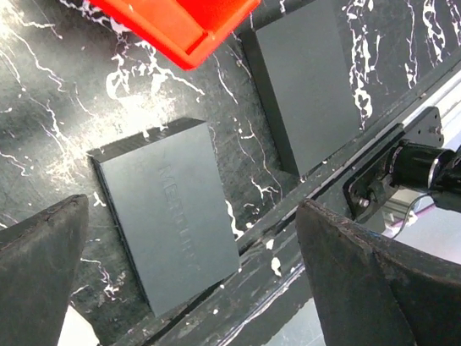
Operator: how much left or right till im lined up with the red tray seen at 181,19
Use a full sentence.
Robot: To be in line with the red tray, the fingertips should slide 0.6 centimeters to the left.
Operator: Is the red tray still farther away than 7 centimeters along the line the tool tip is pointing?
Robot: yes
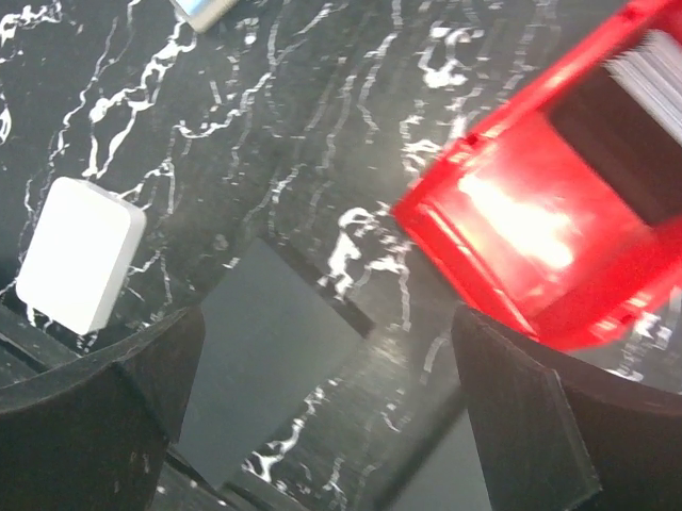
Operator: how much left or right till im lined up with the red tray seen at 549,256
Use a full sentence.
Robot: To be in line with the red tray, the fingertips should slide 14.4 centimeters to the right.
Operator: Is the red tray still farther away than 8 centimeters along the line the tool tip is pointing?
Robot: yes
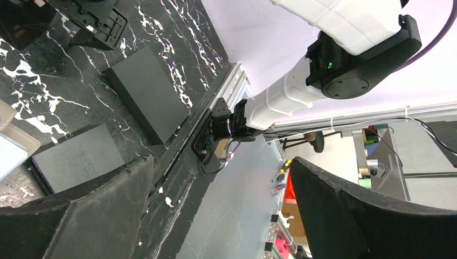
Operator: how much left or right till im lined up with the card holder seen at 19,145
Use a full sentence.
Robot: To be in line with the card holder seen at 19,145, the fingertips should slide 21.9 centimeters to the left.
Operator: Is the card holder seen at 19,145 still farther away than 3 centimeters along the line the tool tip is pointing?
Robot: yes
